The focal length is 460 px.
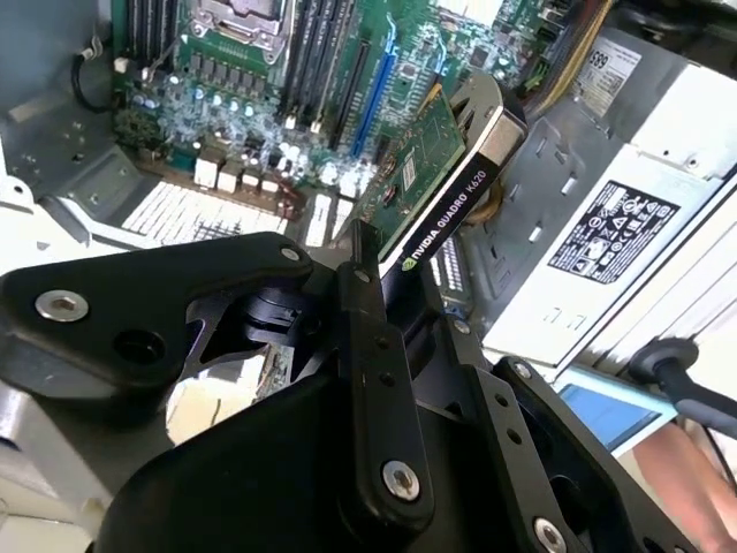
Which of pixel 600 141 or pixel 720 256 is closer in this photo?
pixel 600 141

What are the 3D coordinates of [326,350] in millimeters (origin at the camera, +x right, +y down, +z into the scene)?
(-9, 17, 102)

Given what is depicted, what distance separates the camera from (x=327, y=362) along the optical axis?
0.314 feet

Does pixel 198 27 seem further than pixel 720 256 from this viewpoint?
No

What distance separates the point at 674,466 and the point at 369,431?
0.951 metres

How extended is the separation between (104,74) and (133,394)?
383mm

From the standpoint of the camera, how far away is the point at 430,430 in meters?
0.082

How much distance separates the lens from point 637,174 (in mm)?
254

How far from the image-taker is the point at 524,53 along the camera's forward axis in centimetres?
34.9

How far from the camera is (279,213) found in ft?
1.318

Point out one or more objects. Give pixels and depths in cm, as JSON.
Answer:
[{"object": "gpu", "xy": [443, 190], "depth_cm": 12.6}, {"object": "motherboard", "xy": [242, 103], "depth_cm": 37.7}]

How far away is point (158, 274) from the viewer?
0.081 m

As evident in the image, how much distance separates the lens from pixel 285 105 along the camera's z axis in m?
0.374

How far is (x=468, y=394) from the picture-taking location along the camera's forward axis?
9.3 centimetres

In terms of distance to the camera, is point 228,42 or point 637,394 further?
point 637,394

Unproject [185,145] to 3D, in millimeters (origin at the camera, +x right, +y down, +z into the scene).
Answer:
(-160, -115, 400)

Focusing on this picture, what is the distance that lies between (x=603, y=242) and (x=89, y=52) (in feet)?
1.260

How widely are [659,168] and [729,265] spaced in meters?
0.338
